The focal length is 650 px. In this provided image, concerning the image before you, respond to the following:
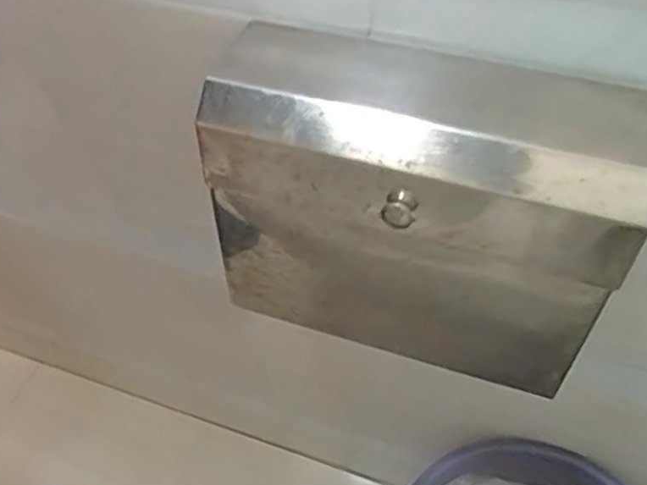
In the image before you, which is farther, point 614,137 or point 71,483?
point 71,483

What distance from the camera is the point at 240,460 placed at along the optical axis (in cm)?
90.9

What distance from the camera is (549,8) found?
331 millimetres

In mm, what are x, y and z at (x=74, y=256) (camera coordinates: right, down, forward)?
(-276, 16, 714)

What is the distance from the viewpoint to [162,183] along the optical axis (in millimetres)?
563

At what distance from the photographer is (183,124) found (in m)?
0.492

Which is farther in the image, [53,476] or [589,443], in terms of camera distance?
[53,476]

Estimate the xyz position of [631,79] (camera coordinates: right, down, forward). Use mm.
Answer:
(172, -91, 369)

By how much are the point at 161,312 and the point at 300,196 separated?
0.414m

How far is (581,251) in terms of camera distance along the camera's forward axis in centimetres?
32.9

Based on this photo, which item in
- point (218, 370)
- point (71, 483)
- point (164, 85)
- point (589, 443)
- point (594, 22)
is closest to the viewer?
point (594, 22)

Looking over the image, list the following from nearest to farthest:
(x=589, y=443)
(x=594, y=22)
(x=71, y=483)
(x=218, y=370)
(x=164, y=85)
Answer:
(x=594, y=22) → (x=164, y=85) → (x=589, y=443) → (x=218, y=370) → (x=71, y=483)

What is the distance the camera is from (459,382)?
0.633 metres

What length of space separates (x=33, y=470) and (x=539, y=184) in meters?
0.810

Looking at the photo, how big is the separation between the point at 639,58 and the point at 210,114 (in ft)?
0.781

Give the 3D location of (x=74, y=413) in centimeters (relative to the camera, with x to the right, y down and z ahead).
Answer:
(-36.1, 24.8, 93.2)

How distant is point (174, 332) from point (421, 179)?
1.614 feet

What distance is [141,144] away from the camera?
0.531m

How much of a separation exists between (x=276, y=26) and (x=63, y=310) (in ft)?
1.804

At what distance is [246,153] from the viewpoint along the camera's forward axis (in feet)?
1.206

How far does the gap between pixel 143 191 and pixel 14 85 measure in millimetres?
136

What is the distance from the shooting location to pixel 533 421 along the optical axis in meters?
0.633

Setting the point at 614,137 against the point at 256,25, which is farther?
the point at 256,25
